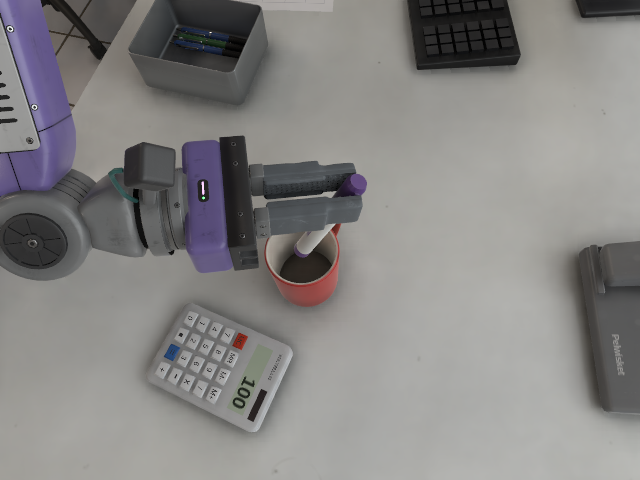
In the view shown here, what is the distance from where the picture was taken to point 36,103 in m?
0.291

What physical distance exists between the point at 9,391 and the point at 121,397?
0.440 ft

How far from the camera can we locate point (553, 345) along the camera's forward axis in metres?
0.540

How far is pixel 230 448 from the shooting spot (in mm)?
511

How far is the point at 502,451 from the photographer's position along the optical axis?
500mm

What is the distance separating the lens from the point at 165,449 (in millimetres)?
513

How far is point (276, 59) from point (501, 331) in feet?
1.667

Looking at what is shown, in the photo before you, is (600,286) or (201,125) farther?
(201,125)

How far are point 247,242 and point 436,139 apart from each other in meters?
0.414

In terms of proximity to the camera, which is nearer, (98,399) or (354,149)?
(98,399)

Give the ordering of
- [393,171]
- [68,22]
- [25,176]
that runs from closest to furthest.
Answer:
[25,176]
[393,171]
[68,22]

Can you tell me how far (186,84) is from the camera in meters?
0.672

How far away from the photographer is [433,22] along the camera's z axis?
2.358 feet

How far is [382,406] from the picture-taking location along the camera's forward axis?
1.712 ft

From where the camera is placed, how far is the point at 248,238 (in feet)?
1.087

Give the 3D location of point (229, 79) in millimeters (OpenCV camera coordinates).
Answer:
(-123, -219, 634)

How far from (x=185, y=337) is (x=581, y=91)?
0.643 m

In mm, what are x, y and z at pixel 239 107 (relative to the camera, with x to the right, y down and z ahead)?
(-119, -196, 688)

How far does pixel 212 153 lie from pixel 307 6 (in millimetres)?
516

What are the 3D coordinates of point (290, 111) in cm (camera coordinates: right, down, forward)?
(-4.3, -18.8, 68.2)

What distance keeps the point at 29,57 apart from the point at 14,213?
101 millimetres

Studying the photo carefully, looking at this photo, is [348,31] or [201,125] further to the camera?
[348,31]

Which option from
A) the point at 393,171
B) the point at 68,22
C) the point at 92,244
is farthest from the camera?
the point at 68,22
